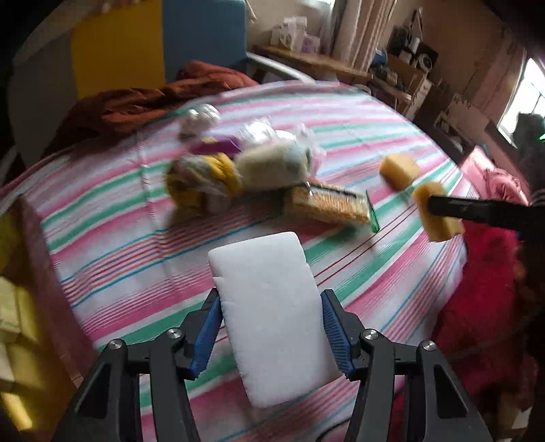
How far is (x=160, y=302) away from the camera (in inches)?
5.52

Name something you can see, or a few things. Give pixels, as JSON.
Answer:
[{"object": "bright window", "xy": [525, 99]}]

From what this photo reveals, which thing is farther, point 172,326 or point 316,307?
point 172,326

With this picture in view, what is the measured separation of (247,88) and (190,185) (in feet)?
1.089

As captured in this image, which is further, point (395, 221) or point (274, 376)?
point (395, 221)

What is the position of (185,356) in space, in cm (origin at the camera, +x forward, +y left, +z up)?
(6.4, 3.2, -4.4)

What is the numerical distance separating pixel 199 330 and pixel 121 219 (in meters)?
0.165

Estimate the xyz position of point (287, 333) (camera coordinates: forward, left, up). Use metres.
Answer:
(0.099, -0.009, -0.049)

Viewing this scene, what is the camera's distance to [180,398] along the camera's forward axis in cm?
4.4

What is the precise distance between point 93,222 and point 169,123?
0.658 ft

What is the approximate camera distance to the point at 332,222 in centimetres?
20.5

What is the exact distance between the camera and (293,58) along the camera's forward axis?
0.698m

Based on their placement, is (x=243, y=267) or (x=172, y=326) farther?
(x=172, y=326)

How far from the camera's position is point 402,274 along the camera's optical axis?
18.9cm

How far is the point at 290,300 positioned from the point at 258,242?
0.038m

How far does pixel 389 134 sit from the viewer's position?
15.17 inches

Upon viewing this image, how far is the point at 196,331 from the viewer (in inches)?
2.96

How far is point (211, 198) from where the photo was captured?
0.169 meters
